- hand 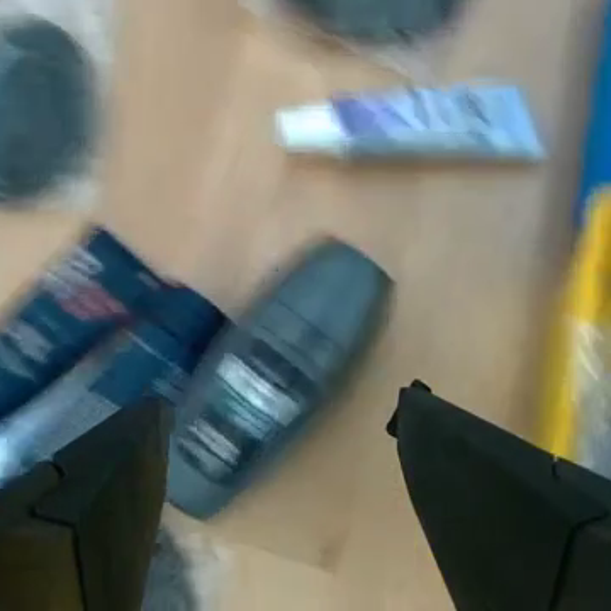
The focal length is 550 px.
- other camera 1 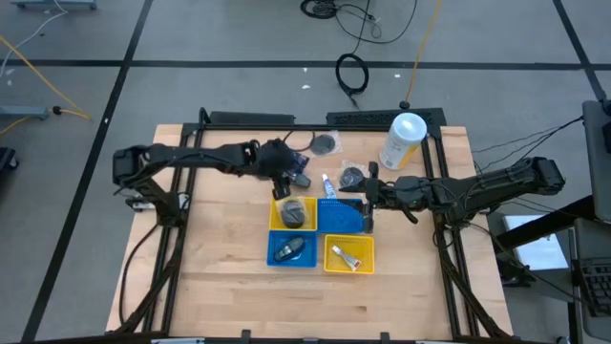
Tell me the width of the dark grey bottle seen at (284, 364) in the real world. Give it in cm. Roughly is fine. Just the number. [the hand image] 4
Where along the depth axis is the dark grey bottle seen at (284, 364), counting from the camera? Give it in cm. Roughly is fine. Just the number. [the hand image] 18
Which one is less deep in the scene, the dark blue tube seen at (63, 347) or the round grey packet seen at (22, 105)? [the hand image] dark blue tube
